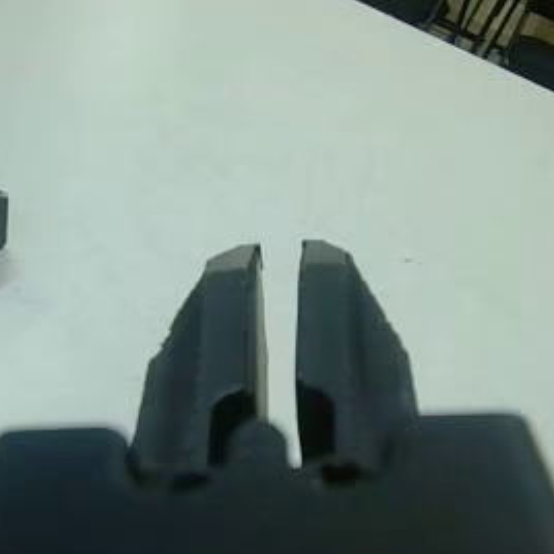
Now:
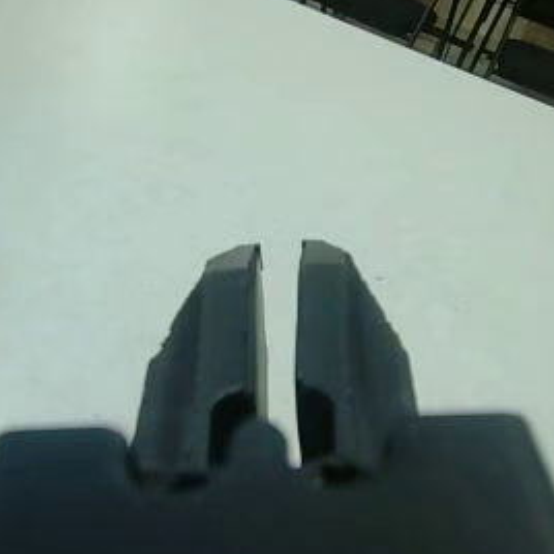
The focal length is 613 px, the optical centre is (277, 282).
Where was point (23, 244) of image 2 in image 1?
[60, 206]
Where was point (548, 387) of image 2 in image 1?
out of view
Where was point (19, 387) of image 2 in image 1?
[61, 345]
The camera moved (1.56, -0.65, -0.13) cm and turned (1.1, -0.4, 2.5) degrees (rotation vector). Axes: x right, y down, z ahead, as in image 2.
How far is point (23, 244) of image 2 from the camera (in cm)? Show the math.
Same point in image 1: (60, 206)
Lens distortion: small
Without the rotation = (60, 206) rotated by (-1.1, 0.4, -2.5) degrees = (62, 227)
Parallax in x = 62 - 23 = 39 px
Pixels from centre = 62 - 277 = -215 px
Depth = (focal length × move right - pixels from centre × move ahead) / parallax = (613 × 1.56 - (-215) × (-0.13)) / 39 = (956.28 - 27.95) / 39 = 928.33 / 39 = 23.8 cm
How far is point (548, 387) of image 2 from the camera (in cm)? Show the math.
Same point in image 1: out of view, so can't triangulate
Depth ≈ 26.6 cm
